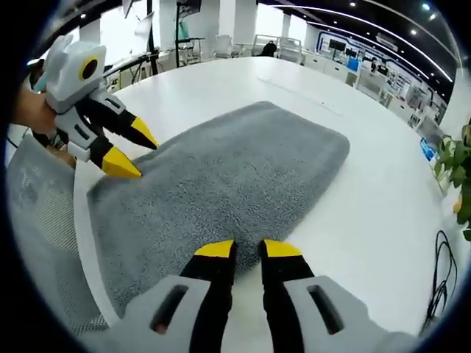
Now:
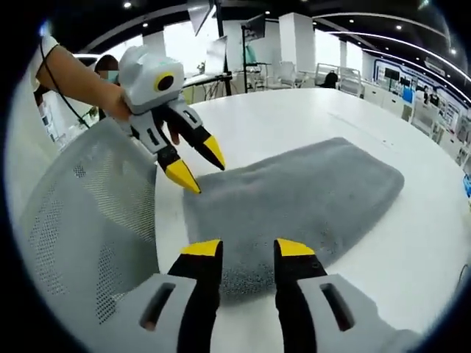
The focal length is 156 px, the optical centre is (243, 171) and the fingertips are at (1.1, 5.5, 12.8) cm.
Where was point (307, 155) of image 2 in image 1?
[226, 123]
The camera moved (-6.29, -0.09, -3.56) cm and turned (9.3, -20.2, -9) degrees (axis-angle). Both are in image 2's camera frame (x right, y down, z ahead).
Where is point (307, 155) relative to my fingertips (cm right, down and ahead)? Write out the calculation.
In image 1: (226, 123)
Lens distortion: too large to triangulate
Depth: about 29.5 cm
Right of the camera: about 12.9 cm
Down from the camera: about -3.3 cm
From the fingertips = (right, down, depth) - fingertips = (12.9, -3.3, 29.5) - (1.1, 5.5, 12.8) = (11.8, -8.8, 16.7) cm
Would the fingertips close on that exact spot? no
